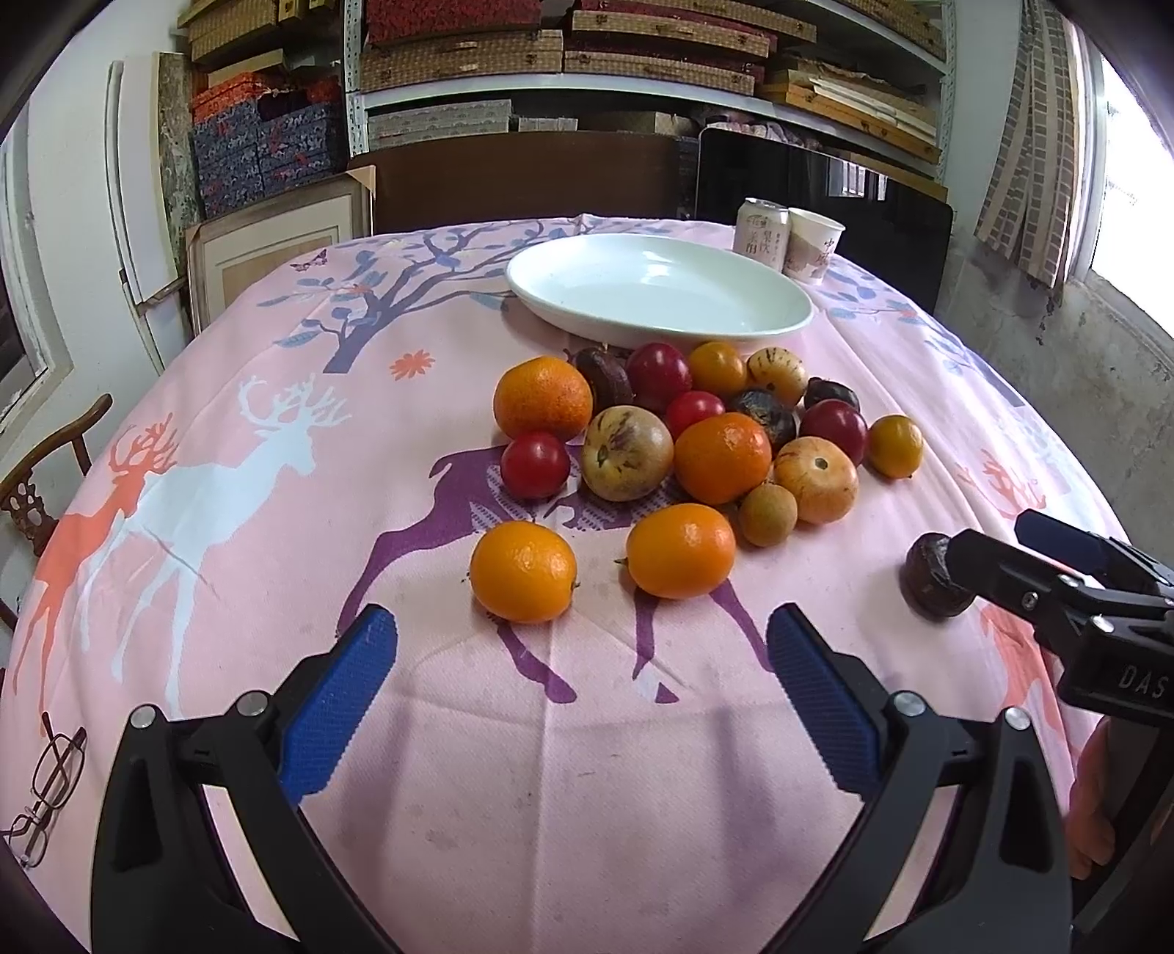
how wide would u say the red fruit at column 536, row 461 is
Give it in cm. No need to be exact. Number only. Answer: 3
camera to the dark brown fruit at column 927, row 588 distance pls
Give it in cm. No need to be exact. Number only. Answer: 15
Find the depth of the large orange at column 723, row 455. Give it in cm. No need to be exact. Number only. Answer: 18
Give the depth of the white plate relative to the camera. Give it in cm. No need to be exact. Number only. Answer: 38
